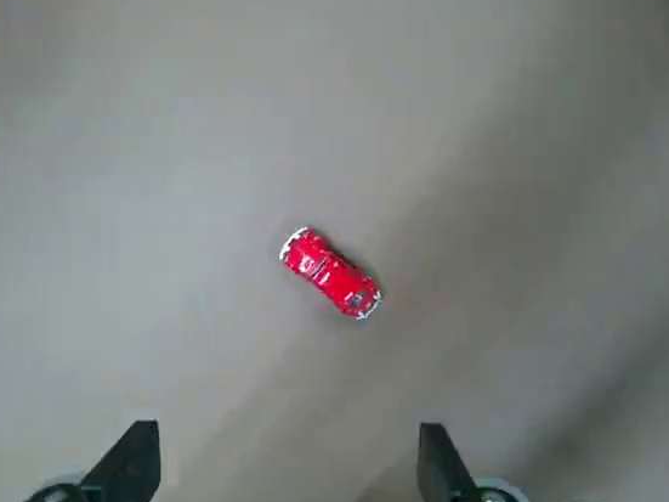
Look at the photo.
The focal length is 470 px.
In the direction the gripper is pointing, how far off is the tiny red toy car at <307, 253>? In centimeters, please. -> 33.6 cm
